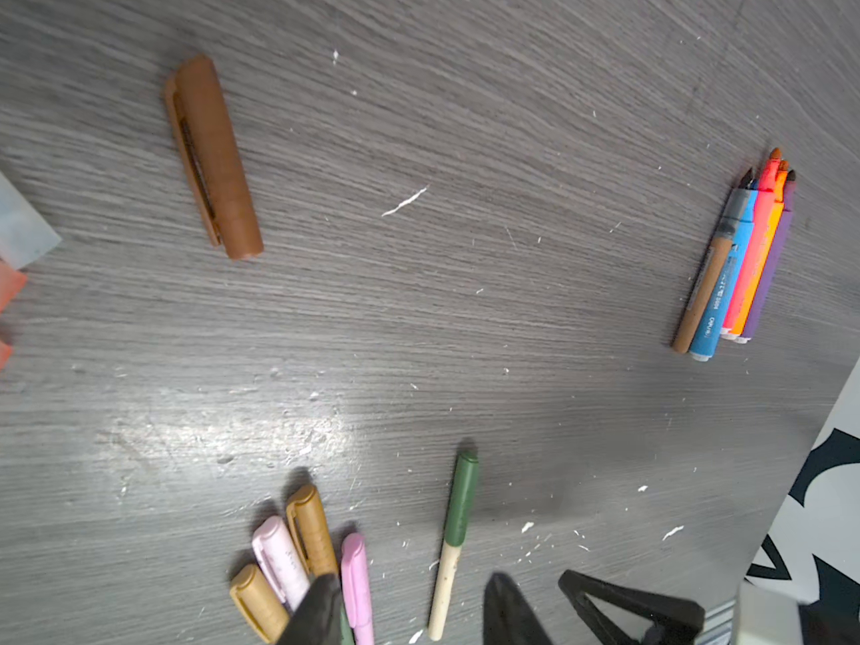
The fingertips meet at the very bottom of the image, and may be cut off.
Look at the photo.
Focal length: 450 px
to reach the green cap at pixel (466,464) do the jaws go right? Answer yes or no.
yes
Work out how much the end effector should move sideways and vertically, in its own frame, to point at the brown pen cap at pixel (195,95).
6.4 cm to the left / 9.2 cm up
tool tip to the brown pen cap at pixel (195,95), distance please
about 14.4 cm
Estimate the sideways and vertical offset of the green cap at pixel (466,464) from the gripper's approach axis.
3.6 cm to the right / 8.3 cm down
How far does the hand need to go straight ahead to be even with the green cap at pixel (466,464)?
about 14.0 cm
